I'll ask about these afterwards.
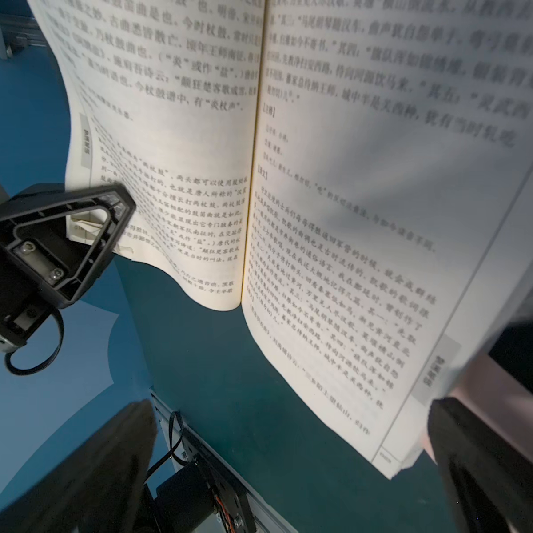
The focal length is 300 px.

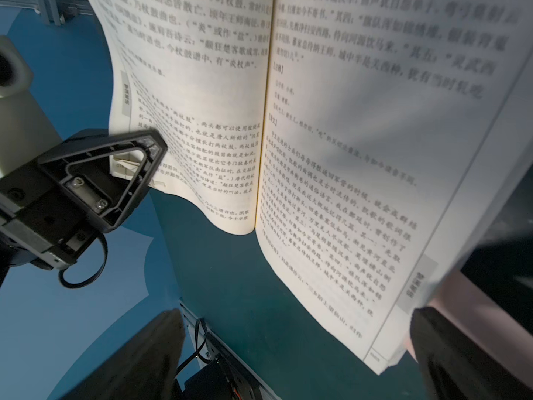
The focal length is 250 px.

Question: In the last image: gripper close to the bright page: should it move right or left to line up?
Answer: Left

